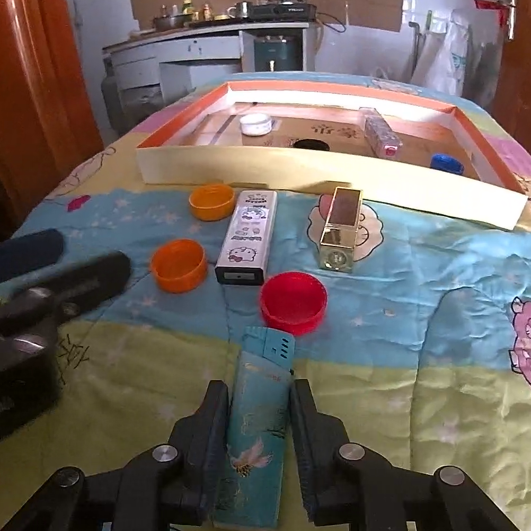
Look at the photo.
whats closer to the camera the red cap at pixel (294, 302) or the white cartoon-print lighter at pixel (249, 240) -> the red cap
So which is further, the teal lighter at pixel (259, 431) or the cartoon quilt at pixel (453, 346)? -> the cartoon quilt
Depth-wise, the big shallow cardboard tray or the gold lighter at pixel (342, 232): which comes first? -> the gold lighter
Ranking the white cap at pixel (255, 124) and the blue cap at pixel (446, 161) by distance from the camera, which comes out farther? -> the white cap
